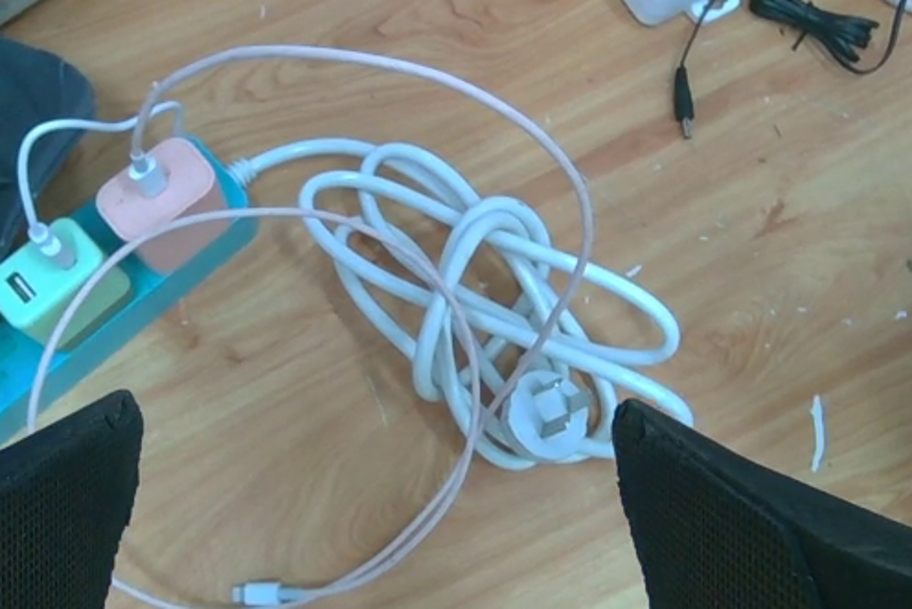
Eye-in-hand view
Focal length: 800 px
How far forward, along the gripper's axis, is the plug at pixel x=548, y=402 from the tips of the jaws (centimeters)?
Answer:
~8.6 cm.
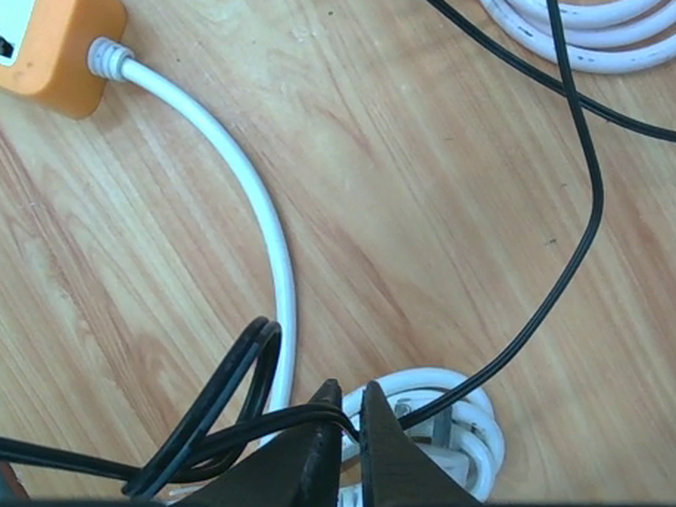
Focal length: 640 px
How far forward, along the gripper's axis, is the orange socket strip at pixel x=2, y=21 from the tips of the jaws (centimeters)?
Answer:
~13.0 cm.
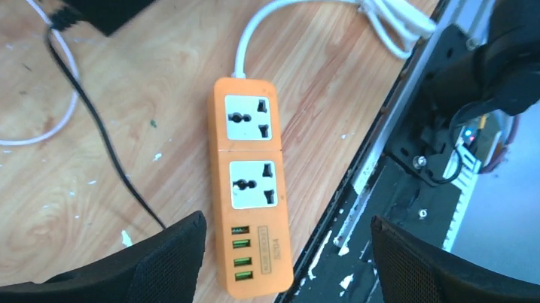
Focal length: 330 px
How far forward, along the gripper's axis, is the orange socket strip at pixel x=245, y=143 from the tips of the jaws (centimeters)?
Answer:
~8.9 cm.
